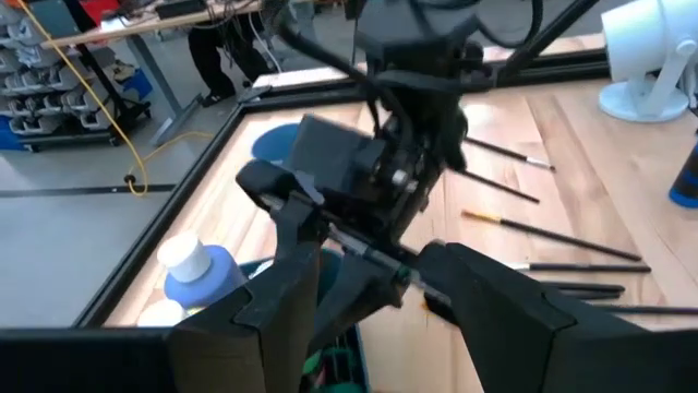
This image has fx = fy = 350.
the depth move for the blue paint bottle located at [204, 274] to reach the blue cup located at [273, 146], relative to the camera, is farther
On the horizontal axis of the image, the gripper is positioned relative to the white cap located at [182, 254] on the right.
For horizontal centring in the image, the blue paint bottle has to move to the right.
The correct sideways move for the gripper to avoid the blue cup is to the right.
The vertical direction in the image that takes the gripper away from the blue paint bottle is up.
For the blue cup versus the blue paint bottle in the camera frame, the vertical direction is up.
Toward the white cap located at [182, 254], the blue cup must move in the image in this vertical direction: down.
